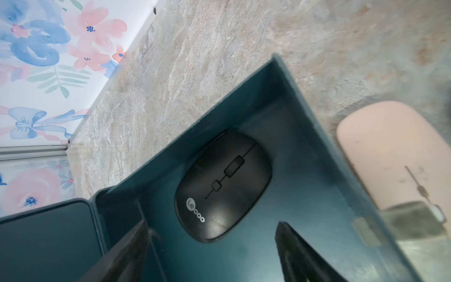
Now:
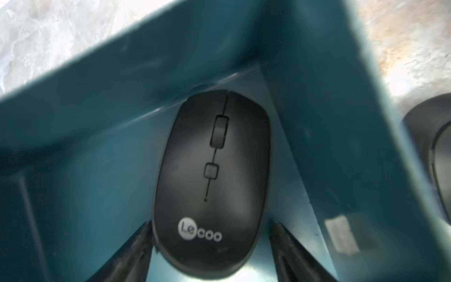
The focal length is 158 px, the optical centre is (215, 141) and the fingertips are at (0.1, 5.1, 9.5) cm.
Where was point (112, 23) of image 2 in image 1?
[167, 82]
